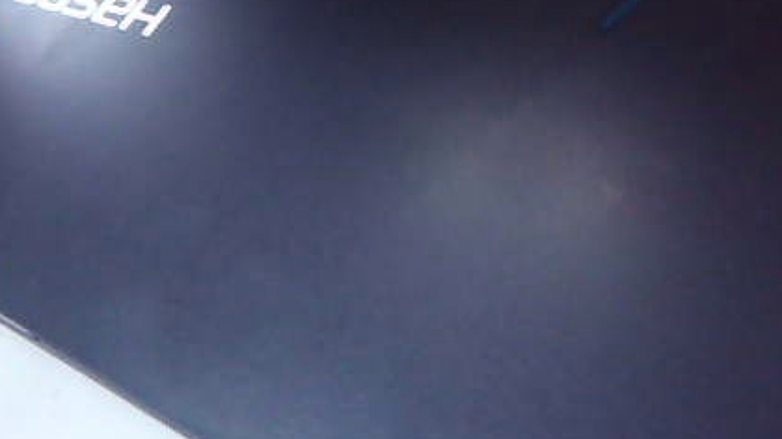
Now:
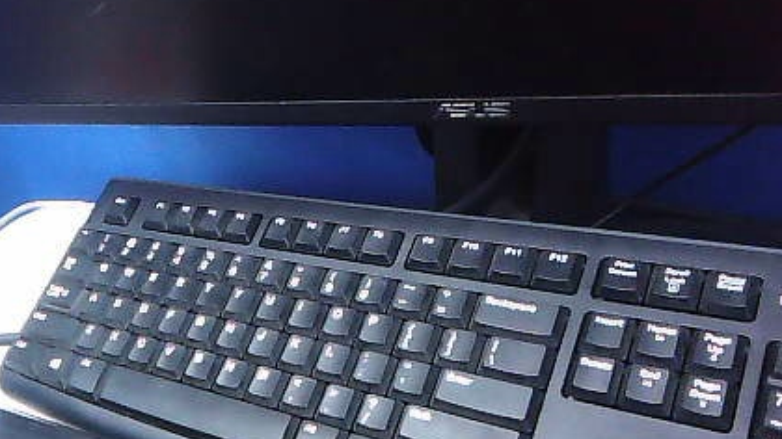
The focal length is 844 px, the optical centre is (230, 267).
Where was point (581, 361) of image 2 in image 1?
out of view
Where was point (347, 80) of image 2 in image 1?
out of view
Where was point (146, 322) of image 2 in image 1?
out of view
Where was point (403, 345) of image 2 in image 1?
out of view
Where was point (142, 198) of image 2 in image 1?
out of view
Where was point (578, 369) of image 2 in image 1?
out of view
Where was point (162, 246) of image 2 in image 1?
out of view
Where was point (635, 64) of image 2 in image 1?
out of view
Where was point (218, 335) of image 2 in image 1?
out of view
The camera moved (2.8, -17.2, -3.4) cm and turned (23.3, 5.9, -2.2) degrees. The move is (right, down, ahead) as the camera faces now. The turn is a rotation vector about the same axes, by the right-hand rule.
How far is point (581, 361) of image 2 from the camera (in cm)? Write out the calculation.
Same point in image 1: out of view, so can't triangulate
Estimated depth ≈ 33.2 cm
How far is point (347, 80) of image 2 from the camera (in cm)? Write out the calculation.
Same point in image 1: out of view, so can't triangulate
Estimated depth ≈ 34.7 cm
